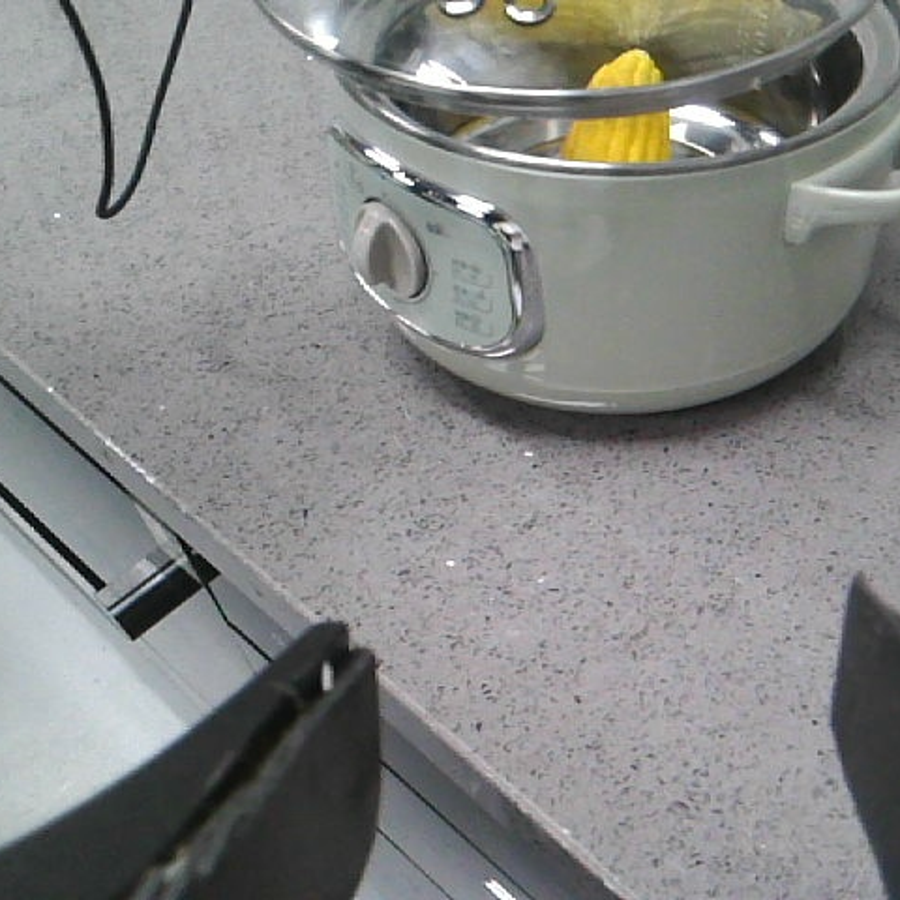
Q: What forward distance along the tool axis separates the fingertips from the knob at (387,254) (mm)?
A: 257 millimeters.
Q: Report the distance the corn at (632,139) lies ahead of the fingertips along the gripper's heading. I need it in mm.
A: 321 millimeters.
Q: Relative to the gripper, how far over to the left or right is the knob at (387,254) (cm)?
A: Left: 8.0 centimeters.
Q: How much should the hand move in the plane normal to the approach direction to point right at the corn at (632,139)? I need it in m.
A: Right: 0.016 meters and up: 0.047 meters.
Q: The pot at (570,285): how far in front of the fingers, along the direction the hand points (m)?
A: 0.234 meters.
